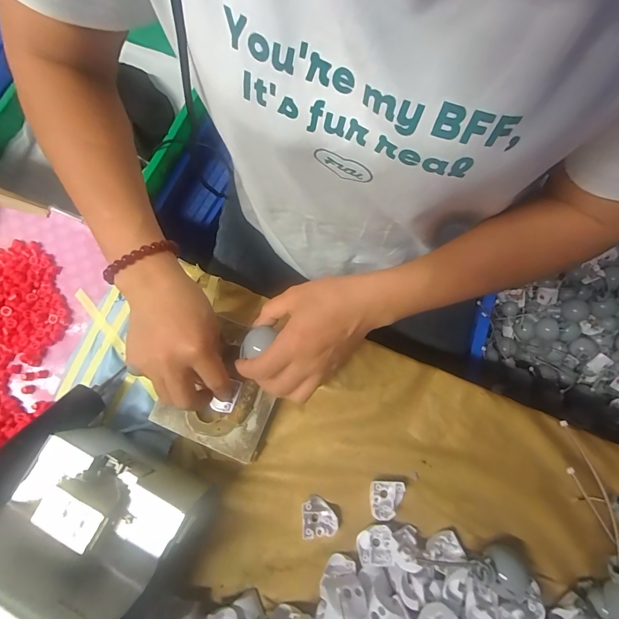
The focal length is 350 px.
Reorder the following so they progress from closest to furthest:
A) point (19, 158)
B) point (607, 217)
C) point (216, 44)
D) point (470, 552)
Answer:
point (216, 44), point (607, 217), point (470, 552), point (19, 158)

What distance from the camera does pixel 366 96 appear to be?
17.8 cm

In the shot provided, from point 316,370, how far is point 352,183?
14.3cm

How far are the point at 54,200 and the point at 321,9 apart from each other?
0.854m

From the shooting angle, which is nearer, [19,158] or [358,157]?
[358,157]

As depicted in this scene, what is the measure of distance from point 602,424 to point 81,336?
2.499 feet

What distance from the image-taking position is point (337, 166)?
229 mm

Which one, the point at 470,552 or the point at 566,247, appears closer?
the point at 566,247

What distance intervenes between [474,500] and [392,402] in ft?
0.392

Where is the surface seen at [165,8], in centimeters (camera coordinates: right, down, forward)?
(-8.7, -18.2, 20.8)

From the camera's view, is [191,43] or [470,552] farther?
[470,552]

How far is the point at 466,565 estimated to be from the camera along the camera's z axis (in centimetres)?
29.9

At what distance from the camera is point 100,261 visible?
38.3cm

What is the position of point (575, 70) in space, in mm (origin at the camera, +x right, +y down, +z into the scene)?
(113, -102, 147)

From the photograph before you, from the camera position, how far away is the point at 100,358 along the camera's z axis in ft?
1.185

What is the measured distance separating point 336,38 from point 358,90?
0.083 feet

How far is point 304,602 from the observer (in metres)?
0.321

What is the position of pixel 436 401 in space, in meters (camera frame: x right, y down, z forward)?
(0.127, 0.092, 0.351)

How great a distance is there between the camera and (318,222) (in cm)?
33.3

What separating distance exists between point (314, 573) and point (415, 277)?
28.6cm

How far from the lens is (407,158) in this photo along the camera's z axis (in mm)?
195

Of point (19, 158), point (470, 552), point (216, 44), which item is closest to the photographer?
point (216, 44)

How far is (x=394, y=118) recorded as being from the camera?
0.177m
